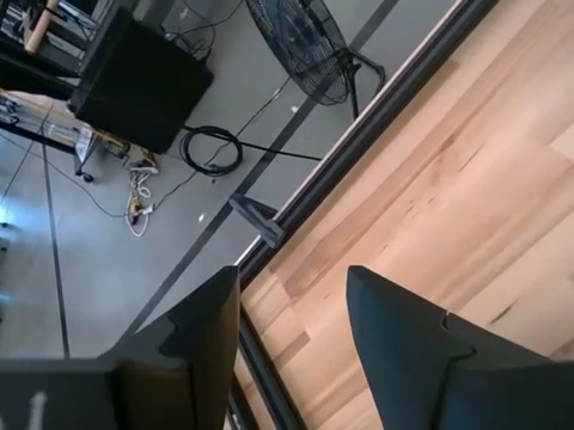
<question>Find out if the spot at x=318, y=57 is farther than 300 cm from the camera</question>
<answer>no</answer>
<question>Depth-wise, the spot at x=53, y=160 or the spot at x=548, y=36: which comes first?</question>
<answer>the spot at x=548, y=36</answer>
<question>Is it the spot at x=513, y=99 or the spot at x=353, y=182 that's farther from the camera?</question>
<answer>the spot at x=353, y=182</answer>
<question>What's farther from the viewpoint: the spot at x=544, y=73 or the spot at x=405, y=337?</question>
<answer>the spot at x=544, y=73</answer>
